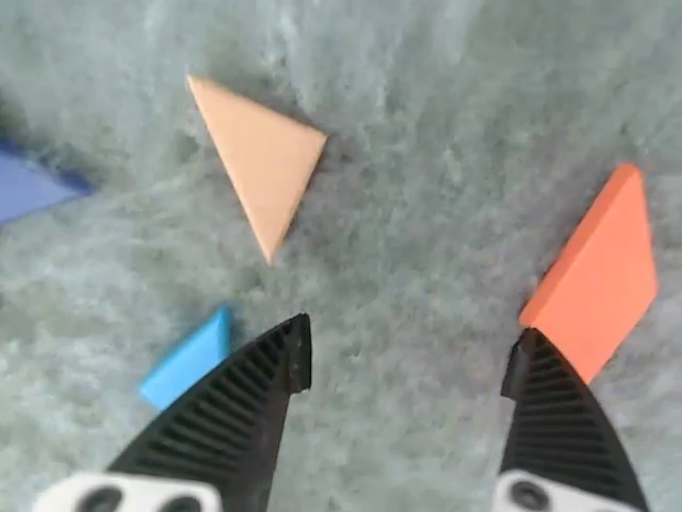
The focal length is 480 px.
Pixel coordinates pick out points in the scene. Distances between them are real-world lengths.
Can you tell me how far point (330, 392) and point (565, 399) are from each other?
0.068 meters

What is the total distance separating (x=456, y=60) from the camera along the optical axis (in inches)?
4.46

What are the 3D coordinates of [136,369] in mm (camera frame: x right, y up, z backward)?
(-59, -35, -144)

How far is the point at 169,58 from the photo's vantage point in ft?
0.375

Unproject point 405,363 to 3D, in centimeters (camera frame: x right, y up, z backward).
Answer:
(2.0, -3.3, -14.1)

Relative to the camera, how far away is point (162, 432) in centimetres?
8.6

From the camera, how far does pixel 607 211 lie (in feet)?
0.403

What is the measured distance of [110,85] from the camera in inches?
4.61

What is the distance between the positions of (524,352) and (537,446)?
0.029 m

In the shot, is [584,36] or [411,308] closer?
[584,36]

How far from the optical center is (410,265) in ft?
0.428

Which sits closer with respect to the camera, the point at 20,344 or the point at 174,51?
the point at 174,51

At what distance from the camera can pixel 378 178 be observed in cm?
12.3

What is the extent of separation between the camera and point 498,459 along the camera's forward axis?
0.153 m

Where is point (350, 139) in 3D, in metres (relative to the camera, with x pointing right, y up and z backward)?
(0.004, 0.027, -0.120)

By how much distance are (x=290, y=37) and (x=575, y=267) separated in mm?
93

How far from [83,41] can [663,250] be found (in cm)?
15.5

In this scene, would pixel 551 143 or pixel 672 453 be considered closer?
pixel 551 143

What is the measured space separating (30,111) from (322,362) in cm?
10.0

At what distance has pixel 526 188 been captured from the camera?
0.123 meters

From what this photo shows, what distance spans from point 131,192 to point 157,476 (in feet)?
0.244
